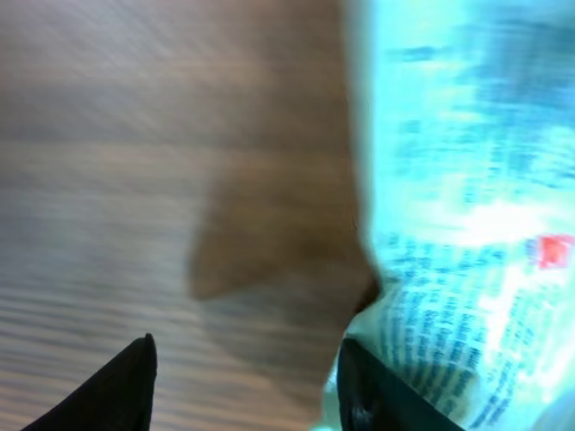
So how far away from us is the surface at (110,131) in this picture?
a) 9 centimetres
b) 5 centimetres
Answer: a
What's the length of the vector from the surface at (138,158) to the surface at (418,167)?
a) 11 centimetres
b) 6 centimetres
Answer: b
What's the distance to the surface at (448,98) from the camera position?
a) 19 centimetres
b) 12 centimetres
c) 4 centimetres
d) 7 centimetres
Answer: d
